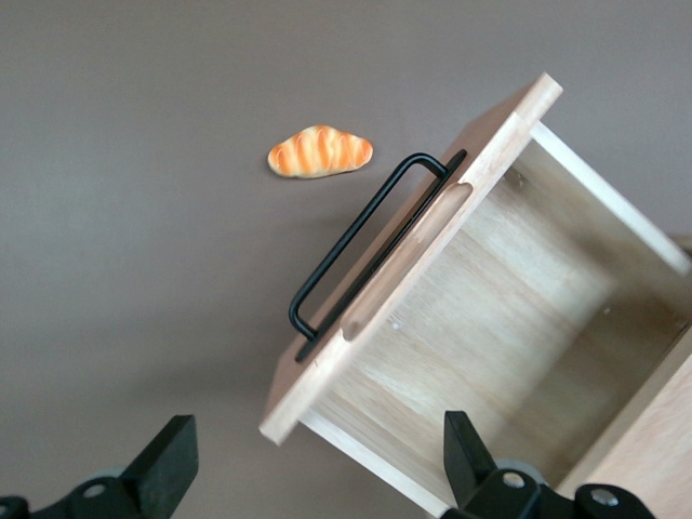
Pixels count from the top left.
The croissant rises 36 millimeters from the table.
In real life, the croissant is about 130 millimeters long.
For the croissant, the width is 62 millimeters.
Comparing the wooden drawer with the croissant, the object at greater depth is the croissant.
